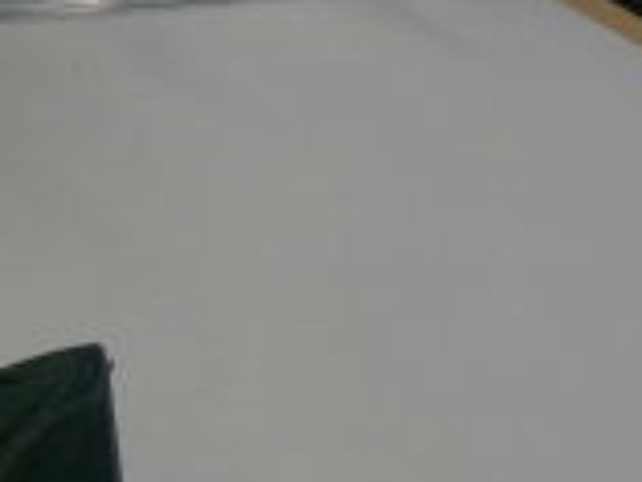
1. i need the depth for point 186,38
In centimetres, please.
About 37.9 centimetres
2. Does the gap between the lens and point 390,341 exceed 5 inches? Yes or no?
Yes
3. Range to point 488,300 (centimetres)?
About 26.9 centimetres
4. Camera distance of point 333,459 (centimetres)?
About 20.9 centimetres
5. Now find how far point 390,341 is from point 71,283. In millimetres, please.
About 87 millimetres
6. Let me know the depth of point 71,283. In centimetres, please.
About 24.7 centimetres
